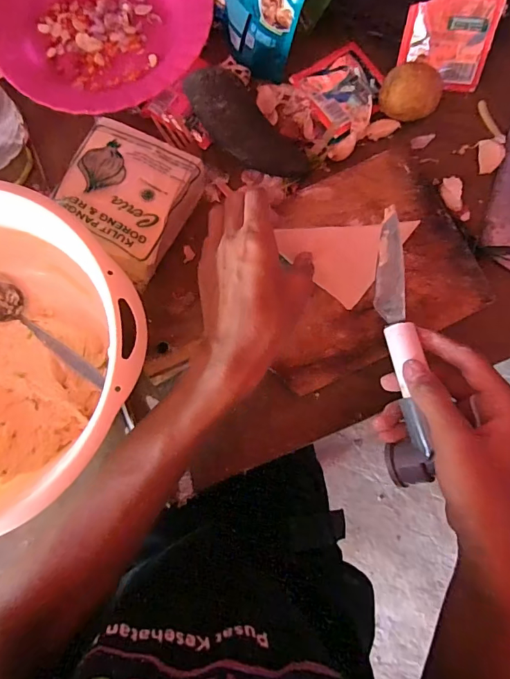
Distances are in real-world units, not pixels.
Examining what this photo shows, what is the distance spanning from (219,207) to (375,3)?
0.295 meters

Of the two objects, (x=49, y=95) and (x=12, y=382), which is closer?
(x=12, y=382)

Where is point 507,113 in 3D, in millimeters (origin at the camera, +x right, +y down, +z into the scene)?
(240, -217, 401)

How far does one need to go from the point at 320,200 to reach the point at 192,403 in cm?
21.7

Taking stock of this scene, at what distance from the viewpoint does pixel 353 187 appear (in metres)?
0.377

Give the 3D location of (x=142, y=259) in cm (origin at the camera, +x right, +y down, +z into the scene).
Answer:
(-9.3, -6.6, 33.6)

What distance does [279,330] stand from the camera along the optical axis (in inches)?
11.32

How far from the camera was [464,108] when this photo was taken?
0.406m

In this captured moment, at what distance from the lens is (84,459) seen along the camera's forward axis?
265mm

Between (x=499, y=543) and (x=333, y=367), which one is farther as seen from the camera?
(x=333, y=367)

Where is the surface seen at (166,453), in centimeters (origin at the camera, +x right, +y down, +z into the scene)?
(-6.0, 7.7, 28.4)

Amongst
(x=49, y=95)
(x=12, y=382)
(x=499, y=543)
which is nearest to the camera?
(x=499, y=543)

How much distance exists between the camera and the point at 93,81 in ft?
1.307

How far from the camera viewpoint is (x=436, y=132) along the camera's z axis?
39.7 centimetres

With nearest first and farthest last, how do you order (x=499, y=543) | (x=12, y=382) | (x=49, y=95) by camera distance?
(x=499, y=543) → (x=12, y=382) → (x=49, y=95)

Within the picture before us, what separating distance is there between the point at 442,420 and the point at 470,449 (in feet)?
0.071

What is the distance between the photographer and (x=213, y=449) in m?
0.364

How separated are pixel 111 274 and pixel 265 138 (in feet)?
0.612

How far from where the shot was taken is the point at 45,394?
34.1 cm

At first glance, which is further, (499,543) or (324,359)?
(324,359)

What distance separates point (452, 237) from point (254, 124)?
19.9 centimetres

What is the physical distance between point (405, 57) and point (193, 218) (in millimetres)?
254

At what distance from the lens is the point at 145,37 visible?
0.407m
